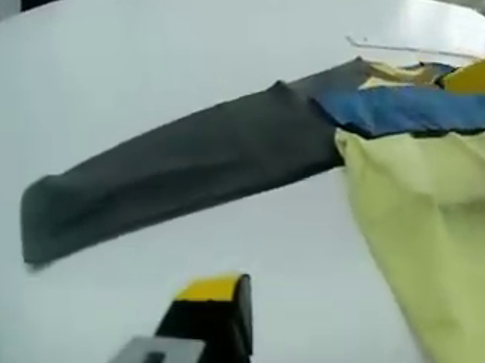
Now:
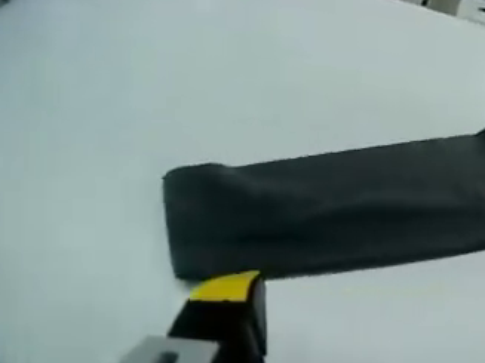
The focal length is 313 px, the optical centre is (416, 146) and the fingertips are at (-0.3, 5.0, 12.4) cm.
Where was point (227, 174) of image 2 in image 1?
[59, 178]
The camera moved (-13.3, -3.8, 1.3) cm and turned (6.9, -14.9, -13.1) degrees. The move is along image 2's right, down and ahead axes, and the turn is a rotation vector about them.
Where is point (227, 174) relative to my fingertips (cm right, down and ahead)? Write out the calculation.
Match in image 1: (59, 178)
Lens distortion: too large to triangulate
Depth by eye ≈ 18.9 cm
Right of the camera ≈ -13.2 cm
Down from the camera ≈ 2.0 cm
From the fingertips = (right, down, depth) − fingertips = (-13.2, 2.0, 18.9) − (-0.3, 5.0, 12.4) = (-12.9, -3.0, 6.5) cm
Between the fingers? no
